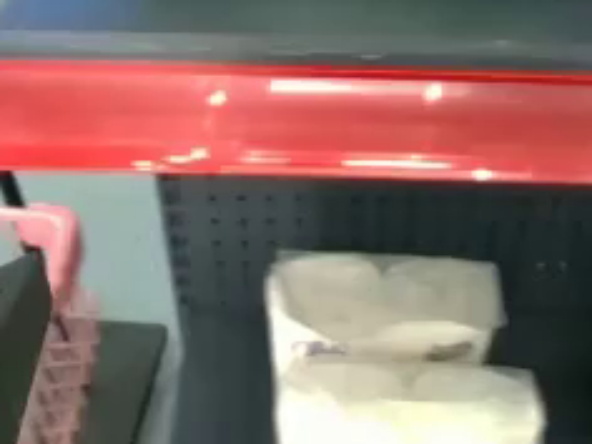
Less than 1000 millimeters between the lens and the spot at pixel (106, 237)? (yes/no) No
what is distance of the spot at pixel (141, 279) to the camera 1450 millimeters
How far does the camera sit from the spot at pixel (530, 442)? 494 millimeters
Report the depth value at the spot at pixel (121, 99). 307 millimeters
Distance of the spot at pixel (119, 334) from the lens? 1340 millimeters
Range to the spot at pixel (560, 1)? 332 millimeters
